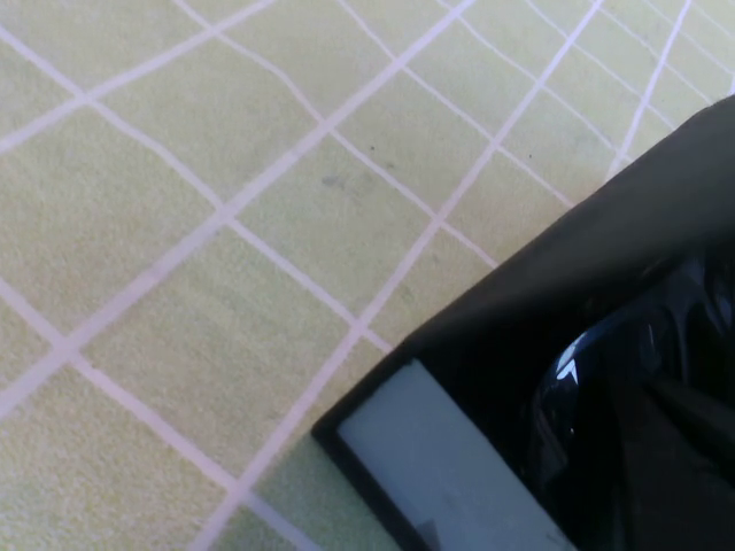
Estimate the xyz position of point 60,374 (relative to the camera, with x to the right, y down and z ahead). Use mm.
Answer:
(-52, 15, 119)

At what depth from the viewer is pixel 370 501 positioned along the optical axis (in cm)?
13.3

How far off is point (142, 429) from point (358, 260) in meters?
0.066

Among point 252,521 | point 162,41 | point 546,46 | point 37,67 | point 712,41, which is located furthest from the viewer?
point 712,41

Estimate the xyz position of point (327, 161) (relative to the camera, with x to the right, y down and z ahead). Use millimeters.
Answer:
(-9, -32, 179)

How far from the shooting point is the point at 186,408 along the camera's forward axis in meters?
0.127

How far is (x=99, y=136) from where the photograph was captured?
0.149 meters

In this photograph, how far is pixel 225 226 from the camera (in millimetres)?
152

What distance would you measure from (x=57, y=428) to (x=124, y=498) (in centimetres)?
1.6

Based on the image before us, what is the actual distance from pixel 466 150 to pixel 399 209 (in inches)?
1.61

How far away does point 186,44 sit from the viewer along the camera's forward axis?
0.177 m

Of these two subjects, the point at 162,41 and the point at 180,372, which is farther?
the point at 162,41

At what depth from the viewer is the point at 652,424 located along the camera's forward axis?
9.3 cm

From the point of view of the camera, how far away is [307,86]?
0.190 meters

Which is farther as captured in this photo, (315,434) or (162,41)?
(162,41)

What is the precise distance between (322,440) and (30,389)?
52mm

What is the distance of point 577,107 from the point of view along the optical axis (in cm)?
25.4

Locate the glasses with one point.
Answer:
[597,397]
